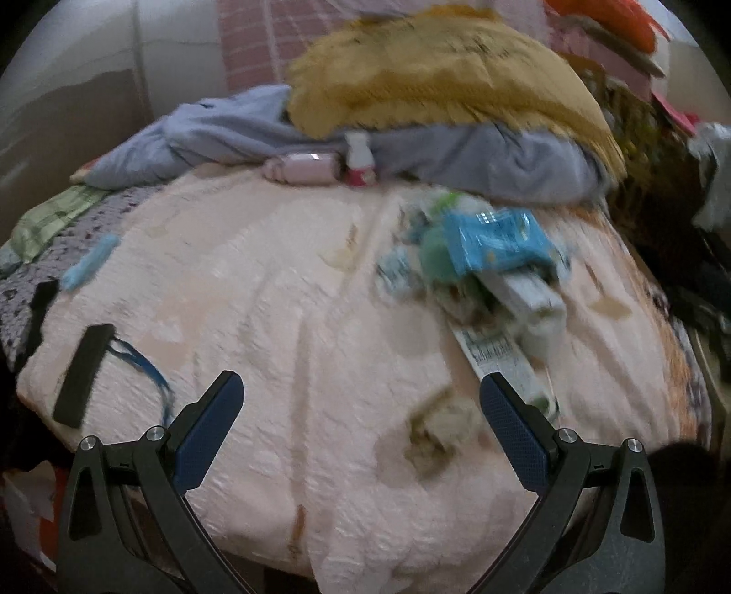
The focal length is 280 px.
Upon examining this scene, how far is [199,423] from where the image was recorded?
0.072 meters

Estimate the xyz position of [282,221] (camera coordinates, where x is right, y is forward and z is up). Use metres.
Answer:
(-0.128, 0.429, 0.121)

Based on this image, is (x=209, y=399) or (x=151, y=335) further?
(x=151, y=335)

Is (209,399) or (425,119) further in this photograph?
(425,119)

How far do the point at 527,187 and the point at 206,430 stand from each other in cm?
46.9

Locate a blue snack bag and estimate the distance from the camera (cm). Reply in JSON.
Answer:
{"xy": [496, 240], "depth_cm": 23.3}

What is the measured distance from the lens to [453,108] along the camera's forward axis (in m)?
0.389

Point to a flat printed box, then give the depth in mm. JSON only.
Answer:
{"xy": [503, 361], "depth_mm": 217}

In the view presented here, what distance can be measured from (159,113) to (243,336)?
214.2 cm

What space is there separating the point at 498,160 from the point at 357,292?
304mm

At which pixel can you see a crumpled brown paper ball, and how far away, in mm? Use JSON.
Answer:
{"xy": [439, 425], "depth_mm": 162}

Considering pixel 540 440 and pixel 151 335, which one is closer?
pixel 540 440

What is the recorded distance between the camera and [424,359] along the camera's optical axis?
0.250m

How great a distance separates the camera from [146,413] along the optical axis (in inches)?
7.89

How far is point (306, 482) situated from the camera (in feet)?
0.555

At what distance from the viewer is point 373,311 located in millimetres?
294

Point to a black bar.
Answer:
(85, 375)

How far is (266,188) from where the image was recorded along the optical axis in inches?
20.45

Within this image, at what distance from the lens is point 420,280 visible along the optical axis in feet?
0.973

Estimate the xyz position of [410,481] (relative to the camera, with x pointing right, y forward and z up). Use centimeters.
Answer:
(3.5, 16.9, -13.2)

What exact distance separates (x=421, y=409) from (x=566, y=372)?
0.525 feet
